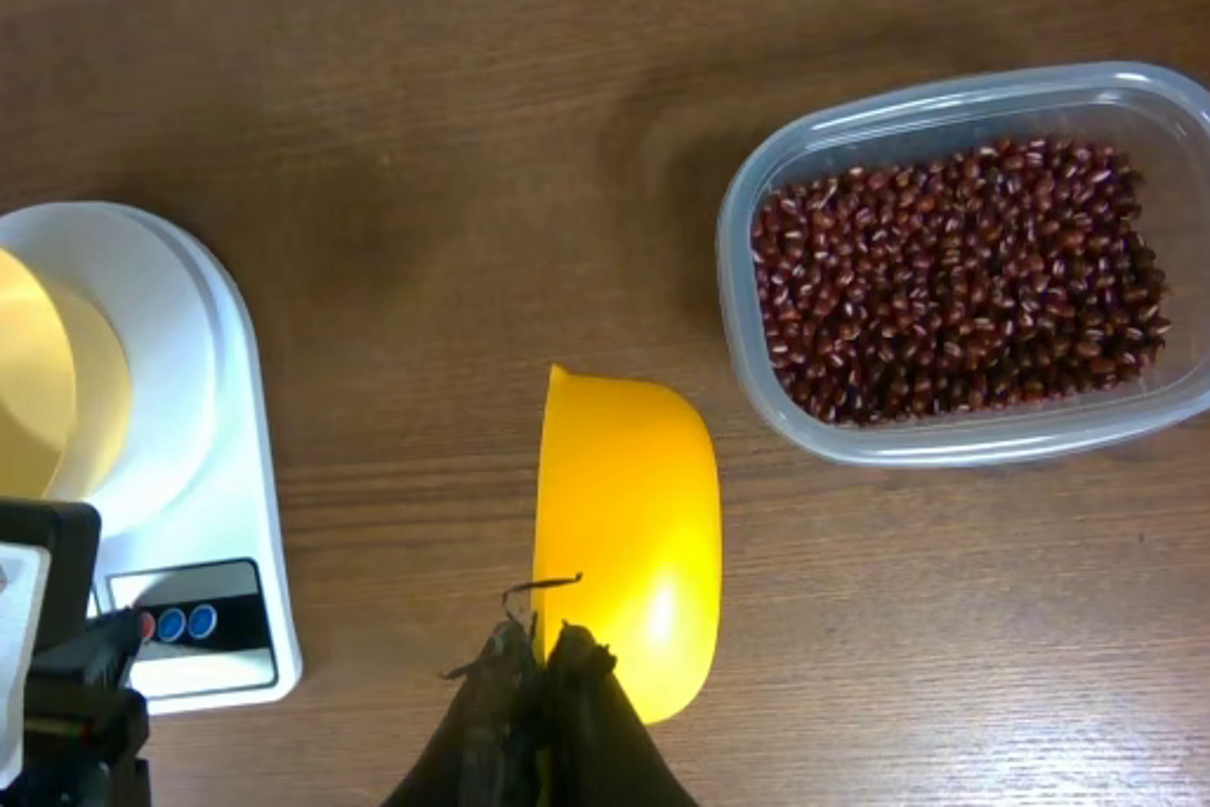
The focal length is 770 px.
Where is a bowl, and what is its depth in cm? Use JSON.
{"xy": [1135, 107], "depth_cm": 24.4}
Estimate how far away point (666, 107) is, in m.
0.332
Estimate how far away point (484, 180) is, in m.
0.339
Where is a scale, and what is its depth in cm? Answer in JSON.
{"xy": [187, 501], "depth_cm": 31.9}
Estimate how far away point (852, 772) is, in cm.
30.4
